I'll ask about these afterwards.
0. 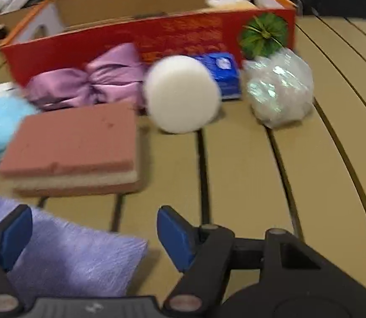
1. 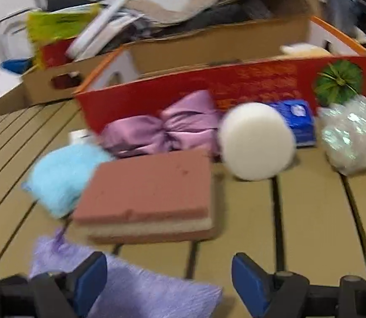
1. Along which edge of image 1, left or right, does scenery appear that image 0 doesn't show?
Left.
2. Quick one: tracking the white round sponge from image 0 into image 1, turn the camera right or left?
Right.
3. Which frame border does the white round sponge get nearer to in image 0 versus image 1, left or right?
Left.
